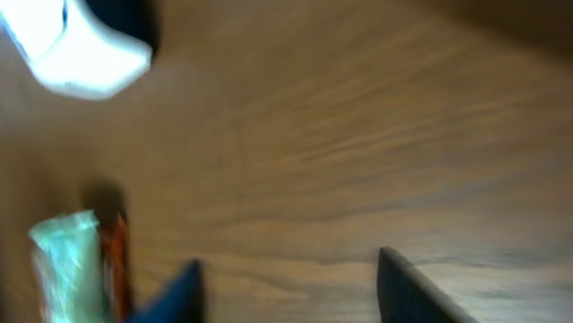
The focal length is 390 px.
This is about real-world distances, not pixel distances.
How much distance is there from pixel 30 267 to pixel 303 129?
0.44 m

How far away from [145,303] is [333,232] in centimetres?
20.7

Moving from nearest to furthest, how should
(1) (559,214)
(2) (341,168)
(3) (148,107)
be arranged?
(1) (559,214)
(2) (341,168)
(3) (148,107)

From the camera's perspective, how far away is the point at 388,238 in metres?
0.21

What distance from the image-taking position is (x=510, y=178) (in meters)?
0.17

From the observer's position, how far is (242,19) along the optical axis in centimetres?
25.4

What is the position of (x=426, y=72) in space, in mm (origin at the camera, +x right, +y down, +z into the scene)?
(69, -44, 190)

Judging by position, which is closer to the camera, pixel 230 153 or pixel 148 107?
pixel 230 153

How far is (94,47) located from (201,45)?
0.08 metres

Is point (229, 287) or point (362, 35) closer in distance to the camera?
point (362, 35)

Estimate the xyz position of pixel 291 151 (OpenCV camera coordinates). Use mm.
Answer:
(3, -6, 240)

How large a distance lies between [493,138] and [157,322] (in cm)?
16.4

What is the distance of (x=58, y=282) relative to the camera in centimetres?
31.7

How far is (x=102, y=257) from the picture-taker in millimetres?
333

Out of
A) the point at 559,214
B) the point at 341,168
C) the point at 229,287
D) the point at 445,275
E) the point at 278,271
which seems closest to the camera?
the point at 559,214

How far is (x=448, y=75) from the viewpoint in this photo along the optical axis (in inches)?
7.26

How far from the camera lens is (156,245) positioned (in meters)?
0.33

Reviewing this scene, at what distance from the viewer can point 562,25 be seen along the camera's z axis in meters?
0.16

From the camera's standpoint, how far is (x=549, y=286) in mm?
169

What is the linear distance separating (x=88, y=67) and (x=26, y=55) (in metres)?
0.06

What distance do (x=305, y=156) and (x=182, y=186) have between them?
4.57 inches

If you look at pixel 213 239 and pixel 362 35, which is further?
pixel 213 239

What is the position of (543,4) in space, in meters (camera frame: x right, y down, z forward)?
(0.108, -0.066, 0.161)
